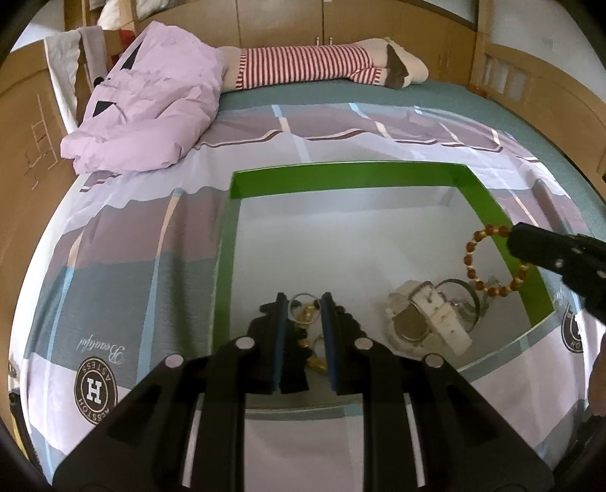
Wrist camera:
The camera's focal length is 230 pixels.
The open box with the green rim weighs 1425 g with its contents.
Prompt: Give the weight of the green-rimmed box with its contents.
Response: 1425 g

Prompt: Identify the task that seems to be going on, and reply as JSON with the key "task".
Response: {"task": "moving bracelets and other accessories into or out of a box on a bed"}

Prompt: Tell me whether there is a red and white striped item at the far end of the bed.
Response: Yes, a red and white striped item lies at the far end of the bed.

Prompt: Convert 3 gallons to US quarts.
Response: 3 US gallons is equal to 12 US quarts.

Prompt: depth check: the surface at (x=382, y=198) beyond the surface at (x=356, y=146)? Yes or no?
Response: No

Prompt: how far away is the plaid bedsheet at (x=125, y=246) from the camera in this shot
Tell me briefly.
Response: It's roughly 9.9 inches from the lens.

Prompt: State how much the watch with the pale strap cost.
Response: Can't tell from the photo.

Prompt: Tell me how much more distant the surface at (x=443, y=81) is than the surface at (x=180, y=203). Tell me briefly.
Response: 27.4 inches more distance.

